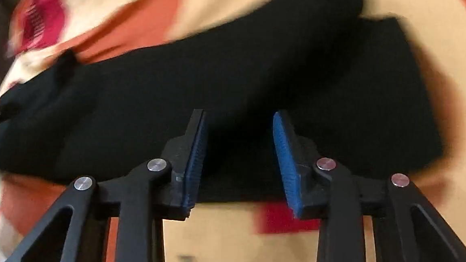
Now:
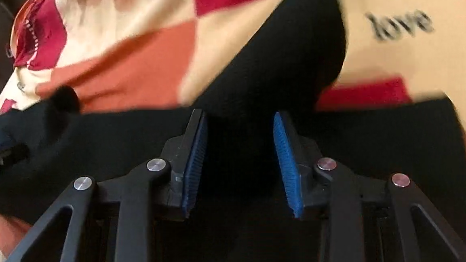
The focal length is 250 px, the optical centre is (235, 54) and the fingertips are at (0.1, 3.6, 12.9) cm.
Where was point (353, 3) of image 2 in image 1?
out of view
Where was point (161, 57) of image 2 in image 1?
[155, 16]
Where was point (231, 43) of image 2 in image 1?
out of view
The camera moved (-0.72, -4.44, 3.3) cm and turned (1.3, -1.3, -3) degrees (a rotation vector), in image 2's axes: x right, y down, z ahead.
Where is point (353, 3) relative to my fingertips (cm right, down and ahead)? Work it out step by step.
Same point in image 1: out of view, so can't triangulate
Depth: about 19.3 cm
Right of the camera: about 10.0 cm
Down from the camera: about -4.3 cm
Offset = (right, down, depth) - fingertips = (10.0, -4.3, 19.3) - (0.1, 3.6, 12.9) = (9.9, -7.9, 6.4) cm
Is that point where the fingertips would close? no
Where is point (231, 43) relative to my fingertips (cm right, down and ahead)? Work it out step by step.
Same point in image 1: out of view, so can't triangulate
Depth: about 21.5 cm
Right of the camera = (x - centre x) * depth / focal length = (231 - 235) * 21.5 / 250 = -0.3 cm
Down from the camera = (y - centre y) * depth / focal length = (43 - 54) * 21.5 / 250 = -0.9 cm
Offset = (right, down, depth) - fingertips = (-0.3, -0.9, 21.5) - (0.1, 3.6, 12.9) = (-0.4, -4.5, 8.6) cm
Is that point where the fingertips would close? no
